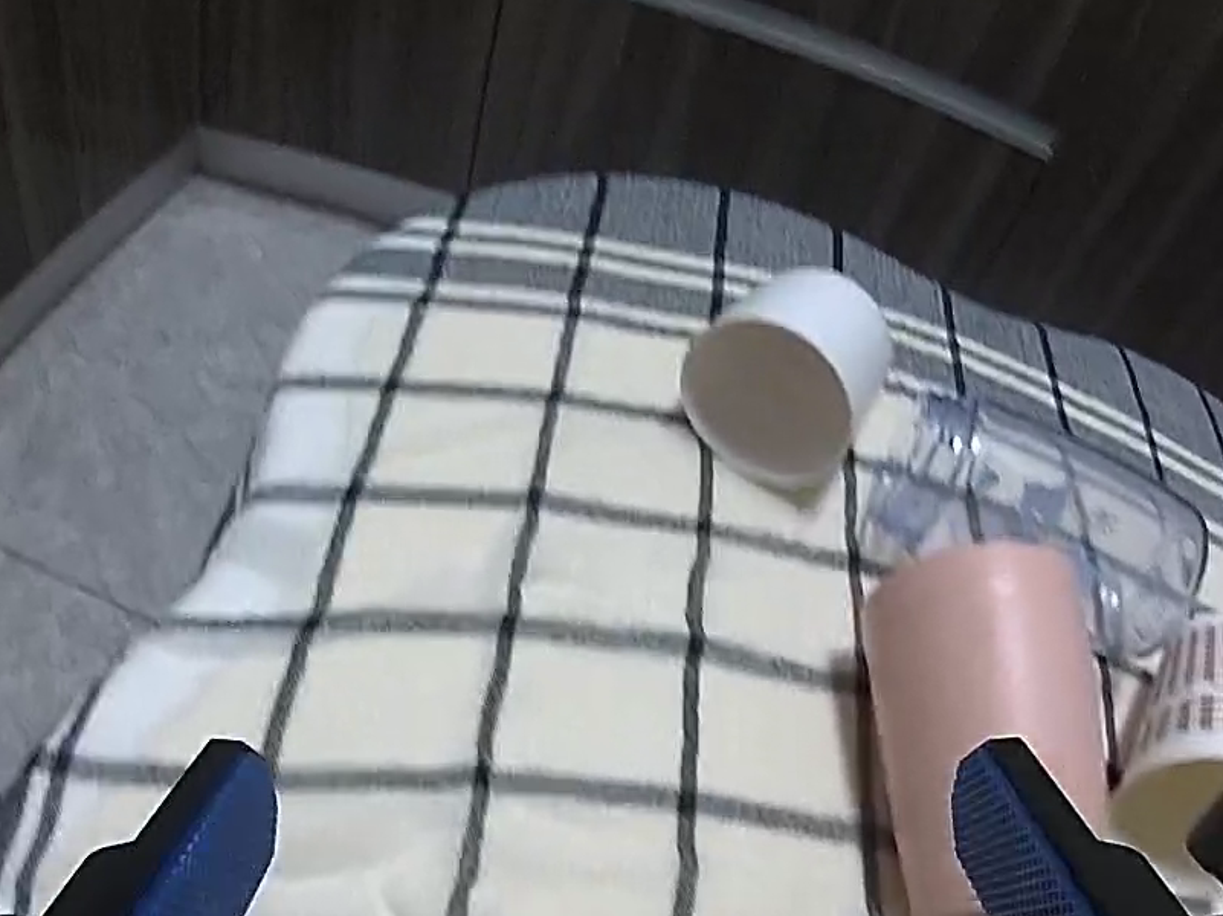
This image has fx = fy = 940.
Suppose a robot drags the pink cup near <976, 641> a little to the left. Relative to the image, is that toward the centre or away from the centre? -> Toward the centre.
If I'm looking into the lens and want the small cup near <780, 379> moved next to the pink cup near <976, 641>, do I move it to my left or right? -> Left.
